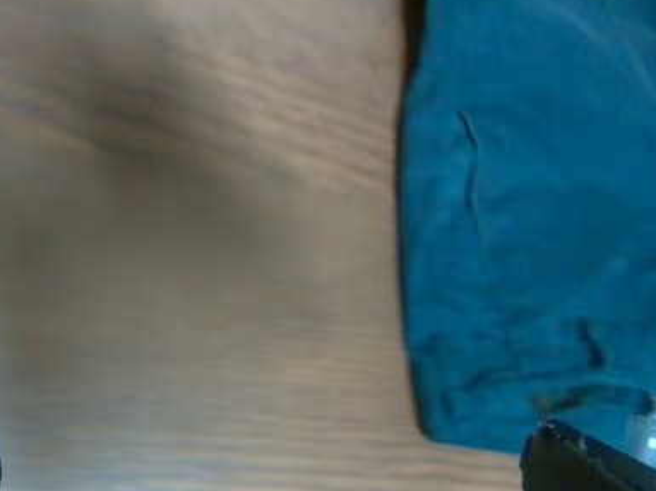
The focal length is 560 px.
In this image, the depth of the point at [605, 50] is roughly four hundred sixty millimetres.
Of the point at [144, 349] and the point at [453, 47], the more distant from the viewpoint is the point at [453, 47].
From where the picture was taken, the point at [643, 67] is about four hundred seventy-nine millimetres away.
The point at [339, 89] has a depth from the camera of three hundred forty-six millimetres.
Seen from the camera, the point at [562, 452] lies at a depth of eighty-eight millimetres.
The camera depth at the point at [348, 368] is three hundred four millimetres.
